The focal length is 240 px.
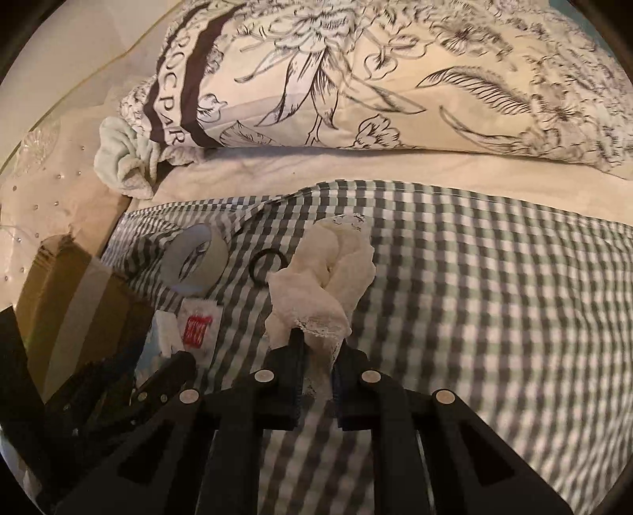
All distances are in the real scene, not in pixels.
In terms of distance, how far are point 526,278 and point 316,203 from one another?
0.686 ft

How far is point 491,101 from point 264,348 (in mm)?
319

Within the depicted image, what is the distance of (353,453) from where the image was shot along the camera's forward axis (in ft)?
0.402

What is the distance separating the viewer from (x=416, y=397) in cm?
6.7

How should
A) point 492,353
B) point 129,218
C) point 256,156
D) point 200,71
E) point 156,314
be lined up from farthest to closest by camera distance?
point 129,218
point 256,156
point 200,71
point 156,314
point 492,353

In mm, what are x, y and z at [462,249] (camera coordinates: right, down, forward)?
(118, -13, 173)

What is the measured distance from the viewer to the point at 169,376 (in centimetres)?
12.0

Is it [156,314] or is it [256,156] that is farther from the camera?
[256,156]

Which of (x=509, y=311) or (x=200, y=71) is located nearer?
(x=509, y=311)

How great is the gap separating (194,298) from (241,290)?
0.061m

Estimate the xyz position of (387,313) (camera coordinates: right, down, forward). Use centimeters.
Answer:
(5.0, 3.4, 16.9)

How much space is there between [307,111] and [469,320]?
245mm

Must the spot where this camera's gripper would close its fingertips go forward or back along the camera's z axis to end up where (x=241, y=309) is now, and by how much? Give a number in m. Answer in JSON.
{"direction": "forward", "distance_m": 0.077}

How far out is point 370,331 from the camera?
0.166 m

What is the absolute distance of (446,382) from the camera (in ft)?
0.422

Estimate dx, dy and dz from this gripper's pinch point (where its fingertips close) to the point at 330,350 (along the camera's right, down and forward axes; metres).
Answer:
(0.004, -0.001, -0.032)

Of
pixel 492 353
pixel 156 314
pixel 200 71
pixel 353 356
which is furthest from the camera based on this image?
pixel 200 71

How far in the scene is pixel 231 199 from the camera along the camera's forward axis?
11.57 inches

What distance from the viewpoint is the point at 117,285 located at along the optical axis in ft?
0.633

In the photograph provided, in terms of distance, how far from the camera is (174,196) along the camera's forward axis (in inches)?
15.42

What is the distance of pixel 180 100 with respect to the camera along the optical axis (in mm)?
235

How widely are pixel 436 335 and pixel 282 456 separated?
0.449 ft

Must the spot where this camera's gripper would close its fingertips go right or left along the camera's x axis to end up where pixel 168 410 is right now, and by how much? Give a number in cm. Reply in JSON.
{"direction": "left", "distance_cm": 4.6}

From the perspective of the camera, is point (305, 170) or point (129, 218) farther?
point (129, 218)

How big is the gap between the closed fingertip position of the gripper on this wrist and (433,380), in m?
0.083

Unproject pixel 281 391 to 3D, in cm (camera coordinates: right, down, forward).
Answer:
(-1.2, 4.1, 7.2)

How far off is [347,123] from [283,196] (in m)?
0.105
